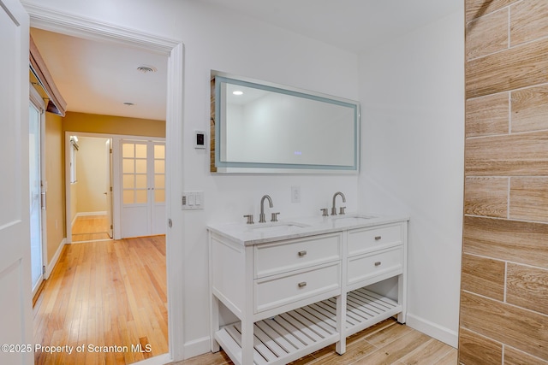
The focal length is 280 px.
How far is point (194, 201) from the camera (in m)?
1.891
